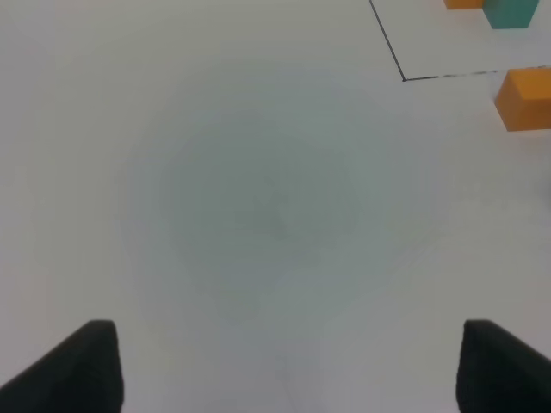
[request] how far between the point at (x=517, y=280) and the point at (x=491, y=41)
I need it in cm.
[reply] 29.0
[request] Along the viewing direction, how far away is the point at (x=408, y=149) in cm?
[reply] 47.3
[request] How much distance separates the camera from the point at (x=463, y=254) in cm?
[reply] 40.8
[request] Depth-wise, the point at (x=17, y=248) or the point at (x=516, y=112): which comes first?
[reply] point at (x=17, y=248)
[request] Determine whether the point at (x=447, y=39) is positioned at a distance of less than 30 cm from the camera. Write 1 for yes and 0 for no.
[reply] 0
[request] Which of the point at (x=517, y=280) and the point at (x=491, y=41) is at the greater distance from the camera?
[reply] point at (x=491, y=41)
